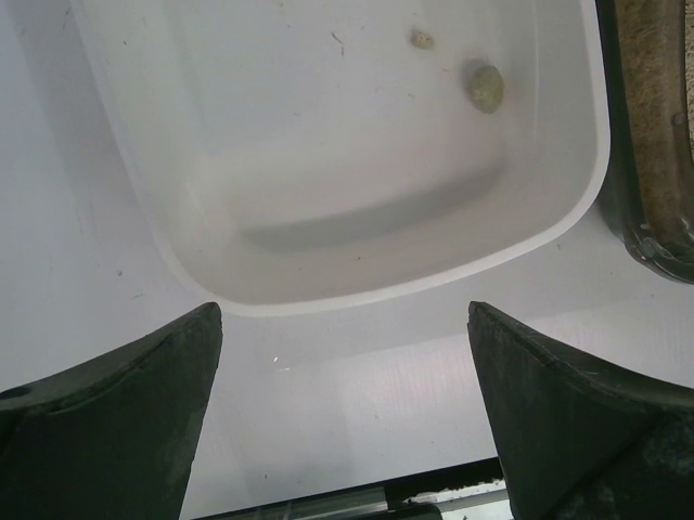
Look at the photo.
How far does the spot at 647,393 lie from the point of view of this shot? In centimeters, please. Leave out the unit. 6.8
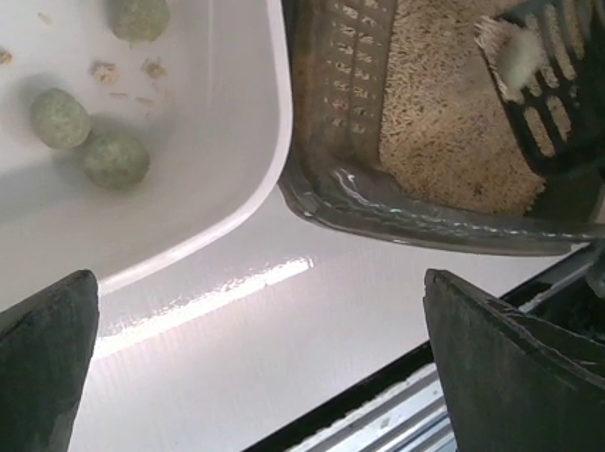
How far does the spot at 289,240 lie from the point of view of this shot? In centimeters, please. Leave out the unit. 39.0
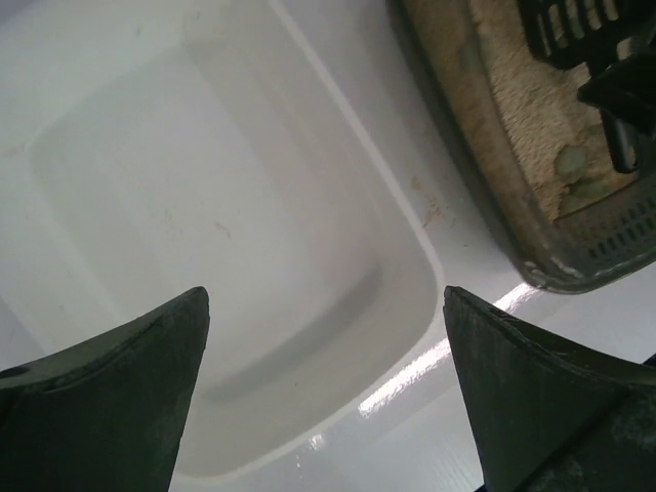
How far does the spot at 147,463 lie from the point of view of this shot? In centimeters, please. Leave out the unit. 9.9
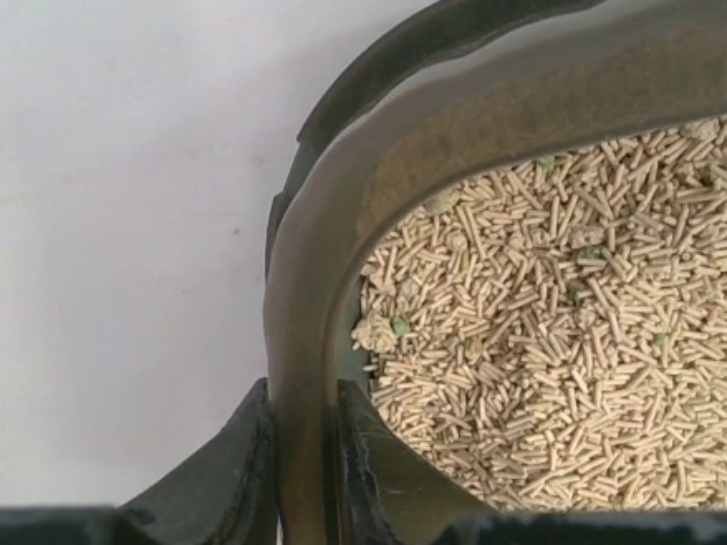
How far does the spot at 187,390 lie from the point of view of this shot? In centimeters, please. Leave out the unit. 24.6
